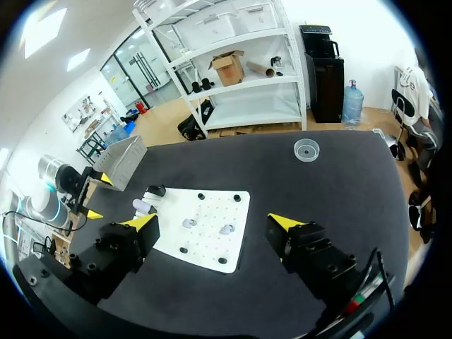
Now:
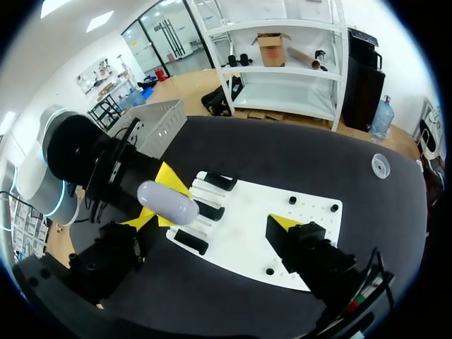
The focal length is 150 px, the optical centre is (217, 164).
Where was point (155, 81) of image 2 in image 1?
[137, 114]
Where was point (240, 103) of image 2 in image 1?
[211, 125]
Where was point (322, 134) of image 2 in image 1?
[242, 139]
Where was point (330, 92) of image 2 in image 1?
[296, 95]
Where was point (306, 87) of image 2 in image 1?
[272, 95]
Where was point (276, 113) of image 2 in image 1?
[245, 127]
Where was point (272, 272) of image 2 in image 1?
[184, 252]
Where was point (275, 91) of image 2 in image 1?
[243, 106]
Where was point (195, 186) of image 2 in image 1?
[146, 198]
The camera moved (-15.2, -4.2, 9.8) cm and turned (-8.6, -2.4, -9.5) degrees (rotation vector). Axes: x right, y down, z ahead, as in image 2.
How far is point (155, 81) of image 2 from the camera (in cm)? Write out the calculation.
In image 1: (137, 114)
Lens distortion: too large to triangulate
Estimated depth: about 366.3 cm
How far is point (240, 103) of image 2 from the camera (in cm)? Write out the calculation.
In image 1: (211, 125)
Lens distortion: too large to triangulate
Estimated depth: about 149.5 cm
